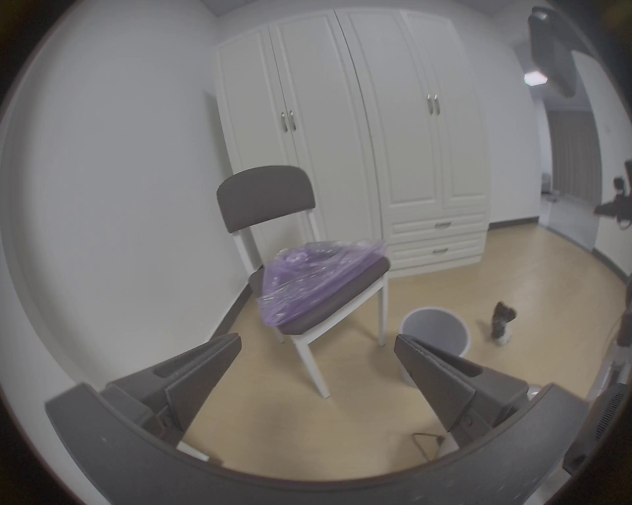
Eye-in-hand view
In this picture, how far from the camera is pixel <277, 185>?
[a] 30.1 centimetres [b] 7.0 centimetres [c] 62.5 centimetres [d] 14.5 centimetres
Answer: [c]
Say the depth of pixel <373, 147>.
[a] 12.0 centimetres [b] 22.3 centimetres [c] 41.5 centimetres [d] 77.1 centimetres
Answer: [d]
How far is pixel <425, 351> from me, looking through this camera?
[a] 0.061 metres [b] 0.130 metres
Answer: [a]
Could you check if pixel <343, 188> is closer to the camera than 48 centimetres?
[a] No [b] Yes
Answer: [a]
